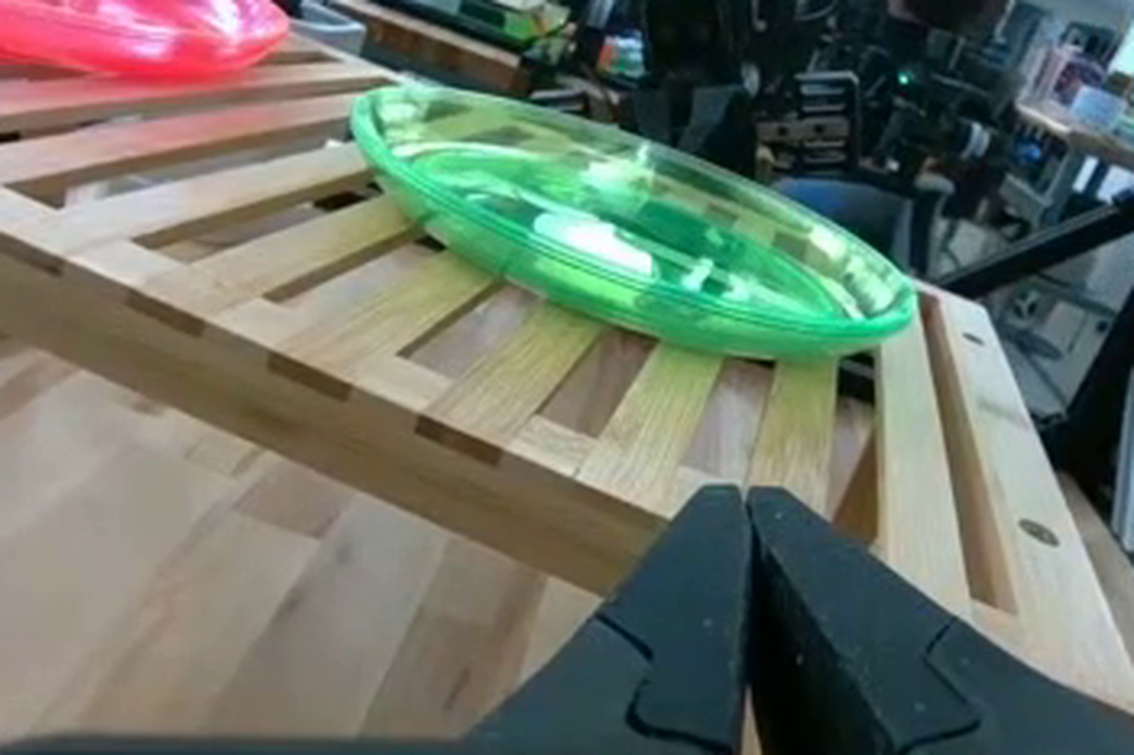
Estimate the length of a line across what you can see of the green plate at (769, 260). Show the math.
True span ≈ 14.0 cm
Edge pixels: (354, 126), (893, 333)
Span in the image = √((893 − 354)² + (333 − 126)²) = 577 px
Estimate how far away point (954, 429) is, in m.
0.264
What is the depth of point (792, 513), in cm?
9.7
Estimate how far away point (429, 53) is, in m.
1.657
